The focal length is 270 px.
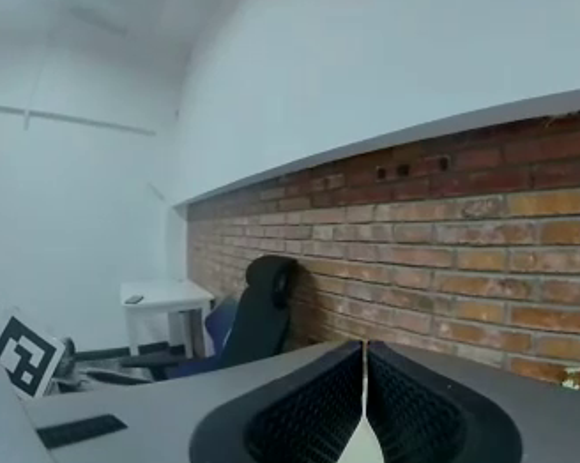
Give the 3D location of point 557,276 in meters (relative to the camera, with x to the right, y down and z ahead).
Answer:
(0.495, 0.100, 0.340)

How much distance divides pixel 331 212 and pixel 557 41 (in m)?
0.77

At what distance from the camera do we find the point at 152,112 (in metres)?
2.65

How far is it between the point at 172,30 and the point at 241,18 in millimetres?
1542

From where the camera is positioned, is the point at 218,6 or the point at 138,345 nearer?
the point at 218,6

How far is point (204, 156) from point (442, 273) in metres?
1.57

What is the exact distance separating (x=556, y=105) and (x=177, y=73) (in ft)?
11.05

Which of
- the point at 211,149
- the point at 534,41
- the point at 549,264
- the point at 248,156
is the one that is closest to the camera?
the point at 534,41

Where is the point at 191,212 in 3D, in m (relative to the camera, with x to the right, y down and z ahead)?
(-0.902, -0.162, 2.516)

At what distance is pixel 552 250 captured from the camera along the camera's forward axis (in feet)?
1.15

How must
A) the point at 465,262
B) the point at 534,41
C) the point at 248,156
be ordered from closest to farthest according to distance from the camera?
the point at 534,41, the point at 465,262, the point at 248,156

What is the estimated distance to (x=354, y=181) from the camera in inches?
31.90

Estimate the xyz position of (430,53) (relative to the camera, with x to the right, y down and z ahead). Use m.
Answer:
(0.271, -0.375, 0.430)

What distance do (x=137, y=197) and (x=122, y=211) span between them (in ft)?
0.62

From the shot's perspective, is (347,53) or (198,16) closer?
(347,53)

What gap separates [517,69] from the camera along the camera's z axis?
0.951ft

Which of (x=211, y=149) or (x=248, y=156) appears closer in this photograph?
(x=248, y=156)

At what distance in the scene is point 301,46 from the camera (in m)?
0.84

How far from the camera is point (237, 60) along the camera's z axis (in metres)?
1.37

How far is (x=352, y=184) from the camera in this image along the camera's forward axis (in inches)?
32.09

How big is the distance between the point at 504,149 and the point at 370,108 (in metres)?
0.33

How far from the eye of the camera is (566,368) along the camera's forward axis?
0.31 m

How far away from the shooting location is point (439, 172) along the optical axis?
0.56 meters
